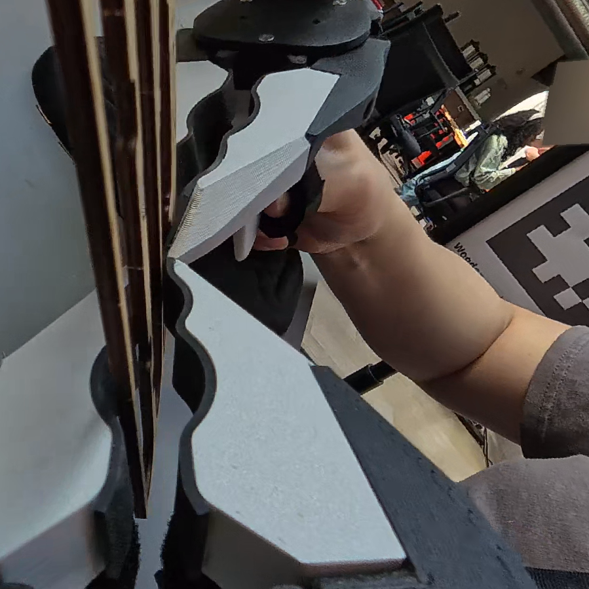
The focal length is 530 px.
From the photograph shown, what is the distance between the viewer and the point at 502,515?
0.313 m

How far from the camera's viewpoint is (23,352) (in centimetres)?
8.9

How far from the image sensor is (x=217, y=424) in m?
0.082

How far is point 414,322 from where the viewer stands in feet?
1.336

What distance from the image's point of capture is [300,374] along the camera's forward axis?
96 mm

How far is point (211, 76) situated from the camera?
203 mm

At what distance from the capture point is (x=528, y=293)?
2.350 feet
